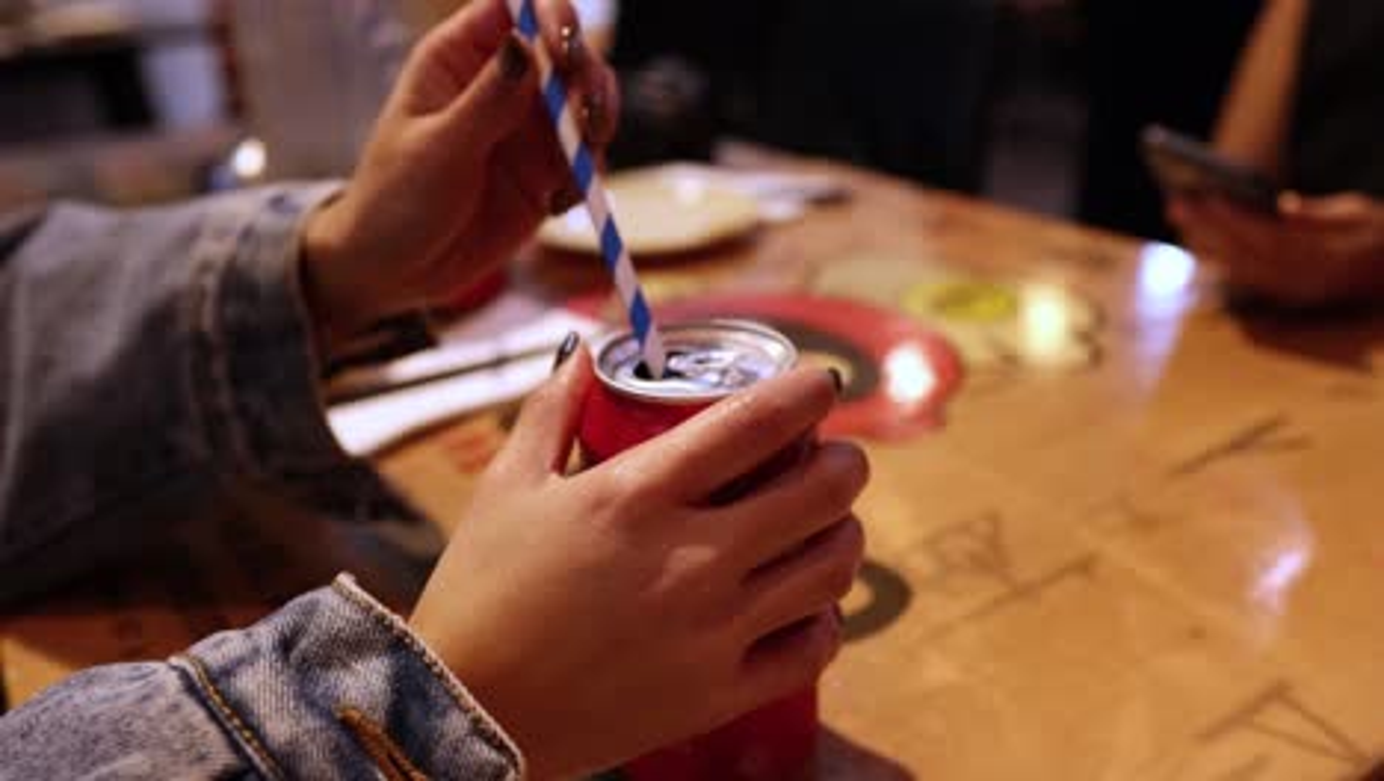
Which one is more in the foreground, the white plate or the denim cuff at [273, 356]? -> The denim cuff is nearer the lens.
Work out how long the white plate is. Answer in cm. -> I make the white plate about 14.7 cm.
